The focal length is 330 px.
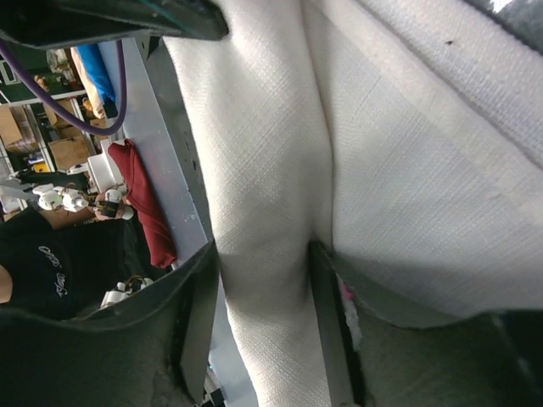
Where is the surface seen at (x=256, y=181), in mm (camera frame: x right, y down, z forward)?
(-5, -8, 118)

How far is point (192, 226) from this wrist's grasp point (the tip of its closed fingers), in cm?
25.3

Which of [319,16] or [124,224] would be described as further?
[124,224]

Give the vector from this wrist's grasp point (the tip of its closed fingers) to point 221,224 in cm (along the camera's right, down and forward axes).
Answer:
(-1.7, -1.3, -2.2)

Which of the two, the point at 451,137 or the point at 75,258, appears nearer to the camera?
the point at 451,137

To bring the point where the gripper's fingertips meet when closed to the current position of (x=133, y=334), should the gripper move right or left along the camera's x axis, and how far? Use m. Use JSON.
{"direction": "left", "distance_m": 0.021}

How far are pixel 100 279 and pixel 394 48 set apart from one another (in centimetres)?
111.7

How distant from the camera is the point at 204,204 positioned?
0.981 feet

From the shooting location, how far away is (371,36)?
91 millimetres

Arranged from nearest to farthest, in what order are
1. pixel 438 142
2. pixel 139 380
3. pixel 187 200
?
pixel 139 380 < pixel 438 142 < pixel 187 200

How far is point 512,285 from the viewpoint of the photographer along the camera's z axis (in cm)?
7.9

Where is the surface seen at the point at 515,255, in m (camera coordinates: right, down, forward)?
(0.057, 0.012, 0.076)

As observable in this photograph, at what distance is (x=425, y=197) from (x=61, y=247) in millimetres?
1107

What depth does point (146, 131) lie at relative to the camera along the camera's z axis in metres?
0.46

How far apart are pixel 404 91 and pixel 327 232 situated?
6.7 cm

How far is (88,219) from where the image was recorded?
1.07 metres

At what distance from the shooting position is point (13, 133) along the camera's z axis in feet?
10.21

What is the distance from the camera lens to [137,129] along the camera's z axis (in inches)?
20.62

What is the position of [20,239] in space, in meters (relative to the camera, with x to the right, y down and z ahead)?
(-0.709, 0.100, 0.934)

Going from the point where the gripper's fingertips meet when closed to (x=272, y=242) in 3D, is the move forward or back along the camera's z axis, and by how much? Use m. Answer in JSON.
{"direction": "back", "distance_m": 0.022}

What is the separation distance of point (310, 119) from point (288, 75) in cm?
1.6

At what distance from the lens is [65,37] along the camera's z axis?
0.12 metres

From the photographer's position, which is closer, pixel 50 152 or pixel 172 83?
pixel 172 83

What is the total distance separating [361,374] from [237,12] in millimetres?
106

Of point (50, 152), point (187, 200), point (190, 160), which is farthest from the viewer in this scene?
point (50, 152)

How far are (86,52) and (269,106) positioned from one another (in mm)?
653

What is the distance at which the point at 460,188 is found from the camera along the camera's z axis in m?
0.08
